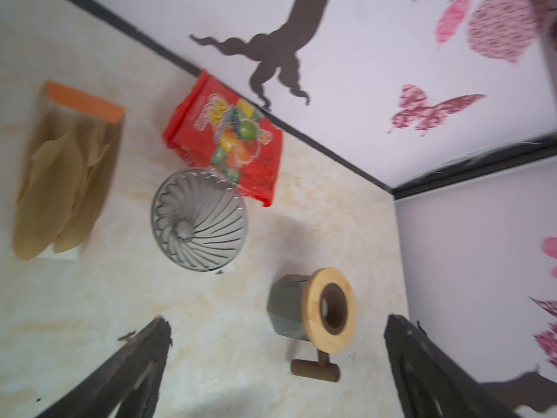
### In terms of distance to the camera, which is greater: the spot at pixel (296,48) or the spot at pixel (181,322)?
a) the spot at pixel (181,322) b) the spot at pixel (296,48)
b)

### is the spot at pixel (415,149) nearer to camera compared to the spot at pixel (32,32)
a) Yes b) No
b)

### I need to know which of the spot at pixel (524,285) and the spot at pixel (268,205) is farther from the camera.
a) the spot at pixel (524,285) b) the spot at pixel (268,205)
a)

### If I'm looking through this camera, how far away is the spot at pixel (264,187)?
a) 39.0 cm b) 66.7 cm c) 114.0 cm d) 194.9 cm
a)

